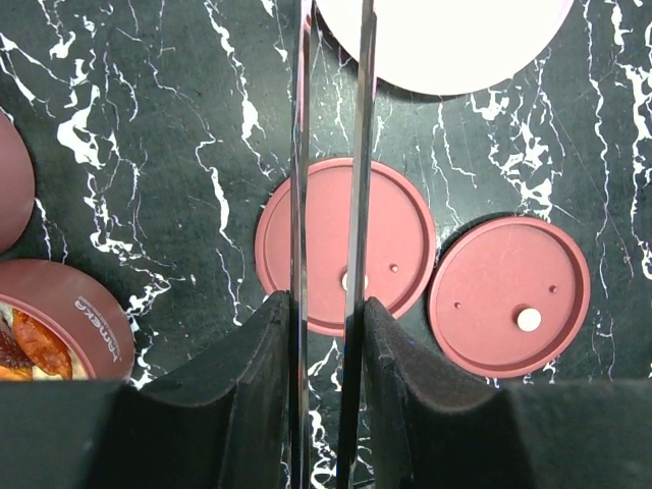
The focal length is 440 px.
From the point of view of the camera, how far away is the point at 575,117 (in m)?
0.359

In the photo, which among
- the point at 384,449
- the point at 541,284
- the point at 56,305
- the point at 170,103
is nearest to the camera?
the point at 384,449

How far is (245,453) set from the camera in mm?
66

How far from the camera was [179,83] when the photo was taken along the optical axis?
32.4cm

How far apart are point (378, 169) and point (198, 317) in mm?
189

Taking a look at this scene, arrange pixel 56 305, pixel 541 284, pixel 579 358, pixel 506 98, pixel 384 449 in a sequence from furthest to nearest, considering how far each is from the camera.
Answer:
1. pixel 579 358
2. pixel 541 284
3. pixel 506 98
4. pixel 56 305
5. pixel 384 449

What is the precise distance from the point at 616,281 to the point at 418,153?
225mm

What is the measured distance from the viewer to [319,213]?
0.353 m

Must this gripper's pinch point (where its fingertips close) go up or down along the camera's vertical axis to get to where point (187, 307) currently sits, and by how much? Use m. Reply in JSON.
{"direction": "down", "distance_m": 0.032}

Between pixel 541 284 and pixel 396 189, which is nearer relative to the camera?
pixel 396 189

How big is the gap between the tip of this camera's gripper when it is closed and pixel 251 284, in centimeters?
22.3

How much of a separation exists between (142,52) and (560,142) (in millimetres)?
335

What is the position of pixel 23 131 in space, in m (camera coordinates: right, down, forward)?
(-0.219, -0.082, 0.320)

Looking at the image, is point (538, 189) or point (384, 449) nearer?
point (384, 449)

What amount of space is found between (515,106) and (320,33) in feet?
0.543

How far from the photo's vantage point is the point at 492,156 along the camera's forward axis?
35.9 cm

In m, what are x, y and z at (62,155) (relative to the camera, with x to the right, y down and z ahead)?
(-0.194, -0.066, 0.326)

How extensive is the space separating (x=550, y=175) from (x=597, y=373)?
0.665ft

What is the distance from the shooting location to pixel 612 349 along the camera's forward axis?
41.3cm

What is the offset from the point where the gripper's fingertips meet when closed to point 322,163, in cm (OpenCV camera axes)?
(-0.2, -8.1, 18.7)

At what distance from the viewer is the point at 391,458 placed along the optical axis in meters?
0.071

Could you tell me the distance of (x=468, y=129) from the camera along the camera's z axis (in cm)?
35.3

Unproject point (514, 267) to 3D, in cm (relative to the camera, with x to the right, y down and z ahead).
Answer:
(16.5, 2.0, 38.0)

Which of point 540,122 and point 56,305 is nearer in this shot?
point 56,305

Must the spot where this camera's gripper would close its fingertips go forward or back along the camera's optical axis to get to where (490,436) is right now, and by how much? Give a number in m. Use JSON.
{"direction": "back", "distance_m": 0.113}

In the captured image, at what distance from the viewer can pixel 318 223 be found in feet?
1.164

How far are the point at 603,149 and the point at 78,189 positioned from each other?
425mm
